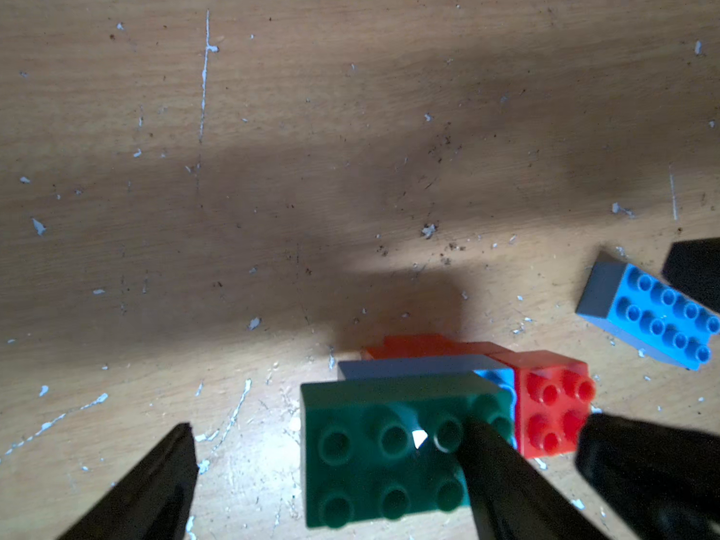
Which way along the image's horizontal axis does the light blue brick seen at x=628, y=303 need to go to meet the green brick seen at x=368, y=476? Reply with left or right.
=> left
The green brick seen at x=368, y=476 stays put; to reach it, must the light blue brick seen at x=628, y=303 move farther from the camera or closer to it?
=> closer
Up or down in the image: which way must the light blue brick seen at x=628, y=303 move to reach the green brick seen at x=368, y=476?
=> down
